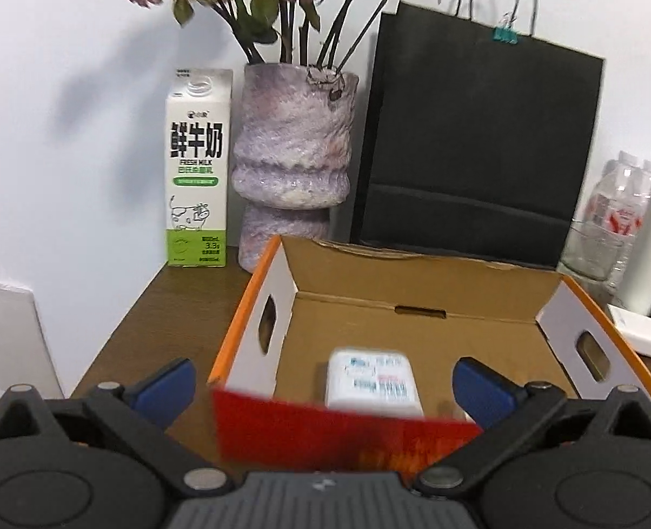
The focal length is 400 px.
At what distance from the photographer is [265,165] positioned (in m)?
0.40

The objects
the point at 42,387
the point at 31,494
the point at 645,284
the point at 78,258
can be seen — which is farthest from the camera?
the point at 42,387

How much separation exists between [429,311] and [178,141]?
0.33m

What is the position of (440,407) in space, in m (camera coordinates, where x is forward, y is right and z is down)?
(0.311, 0.096, 0.119)

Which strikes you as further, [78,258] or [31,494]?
[78,258]

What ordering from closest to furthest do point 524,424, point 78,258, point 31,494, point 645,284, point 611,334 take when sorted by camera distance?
1. point 31,494
2. point 524,424
3. point 611,334
4. point 645,284
5. point 78,258

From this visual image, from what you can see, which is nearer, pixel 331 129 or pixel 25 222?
pixel 331 129

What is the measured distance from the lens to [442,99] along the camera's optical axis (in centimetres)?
38.5

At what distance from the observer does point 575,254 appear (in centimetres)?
45.9

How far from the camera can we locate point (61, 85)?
0.47 m

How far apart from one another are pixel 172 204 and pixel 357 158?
227 millimetres

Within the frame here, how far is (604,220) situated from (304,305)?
0.45 meters

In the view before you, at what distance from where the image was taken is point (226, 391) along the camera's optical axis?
0.20m

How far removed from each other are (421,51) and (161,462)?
416 mm

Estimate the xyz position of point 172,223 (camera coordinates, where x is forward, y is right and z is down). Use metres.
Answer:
(0.447, -0.179, -0.047)

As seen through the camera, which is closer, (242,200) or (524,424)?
(524,424)

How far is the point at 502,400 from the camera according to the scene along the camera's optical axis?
0.10 m

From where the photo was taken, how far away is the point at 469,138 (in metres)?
0.40

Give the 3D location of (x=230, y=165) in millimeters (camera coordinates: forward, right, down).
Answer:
(443, -109, -113)

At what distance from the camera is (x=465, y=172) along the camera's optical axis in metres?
0.41

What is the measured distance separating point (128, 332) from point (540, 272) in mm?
435

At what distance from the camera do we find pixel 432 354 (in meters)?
0.37

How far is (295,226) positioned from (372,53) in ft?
0.79
